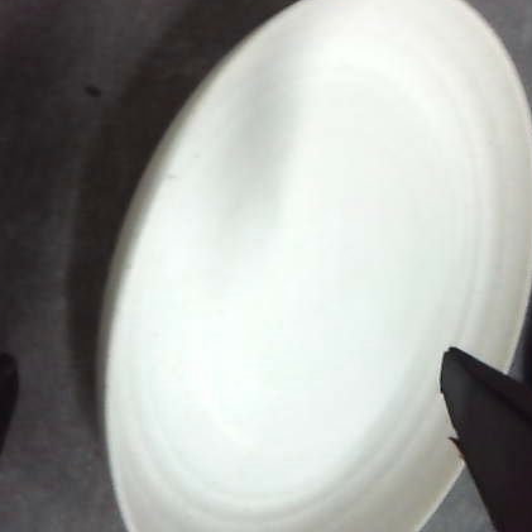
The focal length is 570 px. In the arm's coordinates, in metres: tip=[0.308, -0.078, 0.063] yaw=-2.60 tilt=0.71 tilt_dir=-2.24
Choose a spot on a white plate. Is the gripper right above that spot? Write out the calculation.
White plate: at (330, 228)
Going straight down, the gripper lands at: (146, 327)
Offset right in the image ~ 0.077 m
Offset up in the image ~ 0.020 m
Image right, in the arm's axes = (cos(yaw), sin(yaw)) = (cos(-2.60), sin(-2.60)) = (-0.857, -0.516)
Image up, in the arm's axes = (-sin(yaw), cos(yaw)) = (0.516, -0.857)
Move = offset right * image right + offset up * image up = 0.077 * (-0.857, -0.516) + 0.020 * (0.516, -0.857) = (-0.056, -0.057) m
New position = tip + move = (0.308, -0.078) + (-0.056, -0.057) = (0.252, -0.135) m
Length of the move = sqrt((-0.056)**2 + (-0.057)**2) = 0.080 m
Lined up (within 0.02 m)? 0.080 >= 0.02, so no
